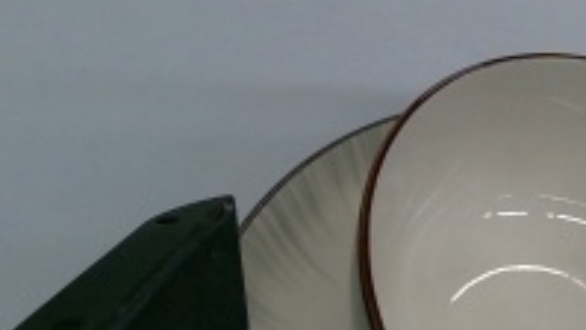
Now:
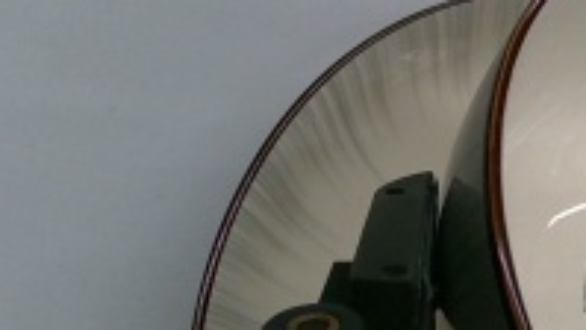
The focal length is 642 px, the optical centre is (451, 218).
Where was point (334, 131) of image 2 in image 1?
[278, 241]
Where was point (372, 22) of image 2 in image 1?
[311, 149]
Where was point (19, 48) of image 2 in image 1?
[30, 209]
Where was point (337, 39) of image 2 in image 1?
[283, 167]
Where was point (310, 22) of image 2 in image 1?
[260, 156]
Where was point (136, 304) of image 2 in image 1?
out of view
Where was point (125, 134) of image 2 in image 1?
hidden
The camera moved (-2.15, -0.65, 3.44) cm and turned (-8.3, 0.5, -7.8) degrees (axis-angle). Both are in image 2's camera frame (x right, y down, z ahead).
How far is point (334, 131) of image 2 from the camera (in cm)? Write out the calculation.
Same point in image 1: (278, 241)
Lens distortion: small
Without the rotation = (278, 241) rotated by (8.3, -0.5, 7.8) degrees = (275, 124)
Parallax in x = 275 - 334 = -59 px
Pixels from centre = 275 - 451 = -176 px
Depth = (focal length × move right - pixels from centre × move ahead) / parallax = (642 × (-2.15) - (-176) × 3.44) / (-59) = (-1380.3 - (-605.44)) / (-59) = -774.86 / (-59) = 13.1 cm
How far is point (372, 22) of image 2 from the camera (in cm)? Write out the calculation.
Same point in image 1: (311, 149)
Lens distortion: small
Without the rotation = (311, 149) rotated by (8.3, -0.5, 7.8) degrees = (318, 33)
Parallax in x = 318 - 372 = -54 px
Pixels from centre = 318 - 451 = -133 px
Depth = (focal length × move right - pixels from centre × move ahead) / parallax = (642 × (-2.15) - (-133) × 3.44) / (-54) = (-1380.3 - (-457.52)) / (-54) = -922.78 / (-54) = 17.1 cm
